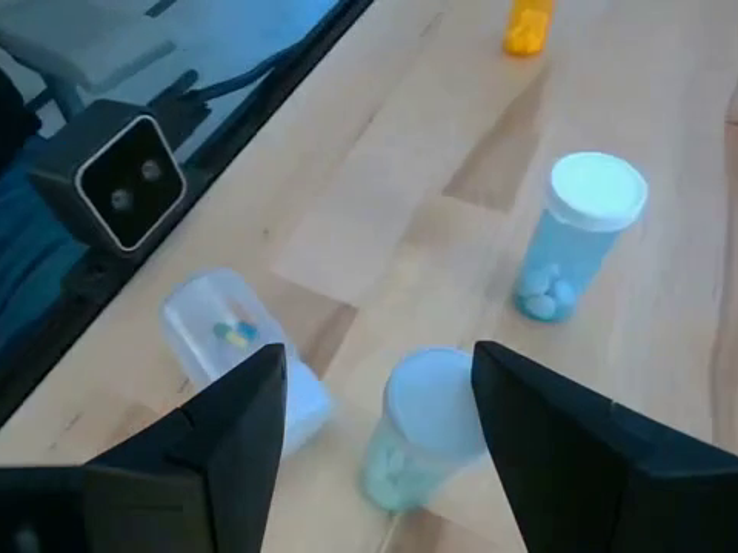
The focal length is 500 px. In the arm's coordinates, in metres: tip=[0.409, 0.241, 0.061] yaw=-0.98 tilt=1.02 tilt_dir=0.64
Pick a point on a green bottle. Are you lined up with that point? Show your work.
Green bottle: at (417, 429)
Going straight down, the gripper lands at: (388, 376)
Gap right in the image ≈ 0.005 m
Gap up in the image ≈ -0.013 m
Image right, in the arm's axes = (cos(yaw), sin(yaw)) = (cos(-0.98), sin(-0.98)) = (0.557, -0.830)
Image up, in the arm's axes = (-sin(yaw), cos(yaw)) = (0.830, 0.557)
Move = gap right · image right + gap up · image up = 0.005 · (0.557, -0.830) + (-0.013) · (0.830, 0.557) = (-0.008, -0.011) m
Target = tip + move = (0.409, 0.241) + (-0.008, -0.011) = (0.401, 0.230) m
Length of the move = √((-0.008)² + (-0.011)²) = 0.014 m
Lined up (within 0.02 m)? 0.014 < 0.02, so yes
